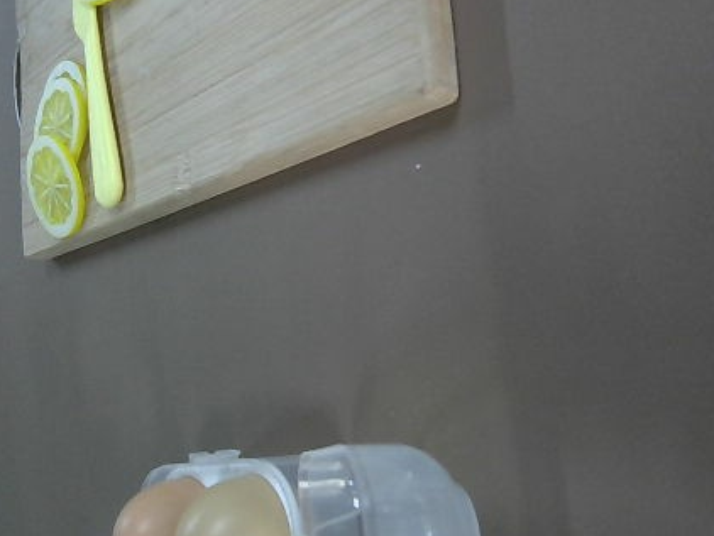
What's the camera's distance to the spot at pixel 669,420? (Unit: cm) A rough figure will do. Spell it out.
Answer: twenty-one centimetres
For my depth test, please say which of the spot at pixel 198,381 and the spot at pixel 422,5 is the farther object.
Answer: the spot at pixel 198,381
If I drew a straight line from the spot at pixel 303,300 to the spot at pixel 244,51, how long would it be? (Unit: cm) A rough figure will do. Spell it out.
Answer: eleven centimetres
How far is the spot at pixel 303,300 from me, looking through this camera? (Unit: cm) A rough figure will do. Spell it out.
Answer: thirty-one centimetres
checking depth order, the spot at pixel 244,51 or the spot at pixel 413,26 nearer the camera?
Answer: the spot at pixel 413,26
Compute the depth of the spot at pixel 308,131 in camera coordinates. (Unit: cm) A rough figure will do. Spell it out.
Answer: twenty-nine centimetres
